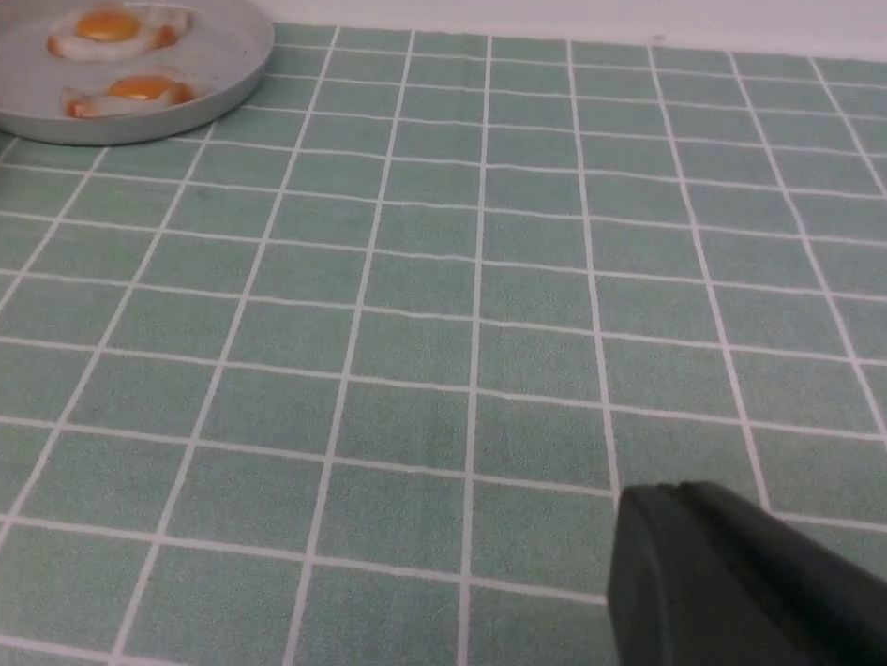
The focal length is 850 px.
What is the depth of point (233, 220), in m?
0.398
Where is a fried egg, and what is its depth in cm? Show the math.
Position in the image: (112, 31)
Edges: (50, 32), (187, 32)
Apparent size = 187 - 50 = 137 px
Actual size ≈ 8.2 cm
Distance = focal length · actual size / apparent size = 850 · 8.2 / 137 = 50.9 cm
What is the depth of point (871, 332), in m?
0.342
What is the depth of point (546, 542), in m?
0.269
